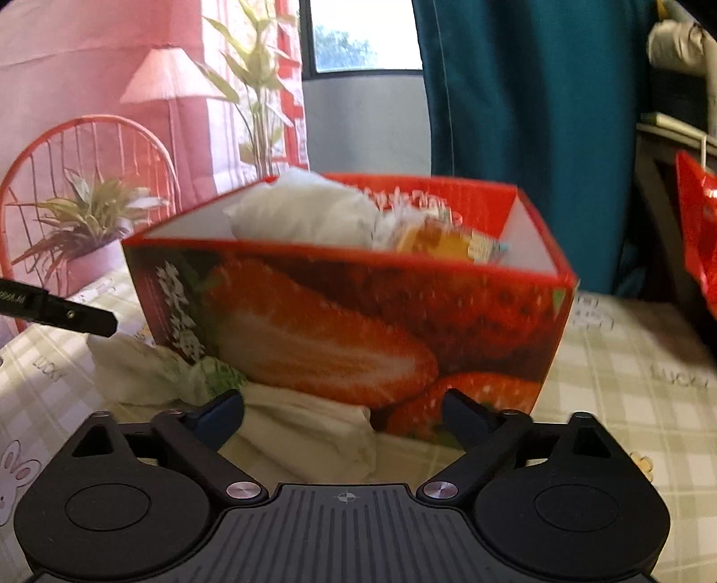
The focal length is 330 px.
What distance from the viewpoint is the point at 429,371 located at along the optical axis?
171 mm

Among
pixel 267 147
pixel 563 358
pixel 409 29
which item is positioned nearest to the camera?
pixel 563 358

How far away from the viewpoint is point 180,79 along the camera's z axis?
1.719ft

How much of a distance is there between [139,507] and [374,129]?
6.577 feet

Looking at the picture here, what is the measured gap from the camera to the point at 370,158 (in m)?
1.808

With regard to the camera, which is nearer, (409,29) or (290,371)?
(290,371)

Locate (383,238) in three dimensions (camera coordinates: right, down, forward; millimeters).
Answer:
(36, -65, 285)

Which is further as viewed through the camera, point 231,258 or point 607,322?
point 607,322

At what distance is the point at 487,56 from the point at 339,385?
40.8 centimetres

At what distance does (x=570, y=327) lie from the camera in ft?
0.984

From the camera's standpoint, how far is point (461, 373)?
0.538ft

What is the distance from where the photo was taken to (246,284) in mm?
188

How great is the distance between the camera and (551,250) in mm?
160

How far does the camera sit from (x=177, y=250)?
198 mm

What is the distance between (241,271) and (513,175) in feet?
1.179

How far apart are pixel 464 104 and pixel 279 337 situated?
0.366 meters

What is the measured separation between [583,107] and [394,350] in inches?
14.16

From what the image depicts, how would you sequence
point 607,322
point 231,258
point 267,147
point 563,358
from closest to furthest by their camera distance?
point 231,258
point 563,358
point 607,322
point 267,147

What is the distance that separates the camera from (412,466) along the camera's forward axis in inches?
7.62

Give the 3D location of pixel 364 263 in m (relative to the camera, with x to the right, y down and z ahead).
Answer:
(0.010, -0.023, 0.153)

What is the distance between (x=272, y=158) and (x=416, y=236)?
75.8 centimetres

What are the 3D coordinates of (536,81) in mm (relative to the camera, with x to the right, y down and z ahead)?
(226, -271, 270)
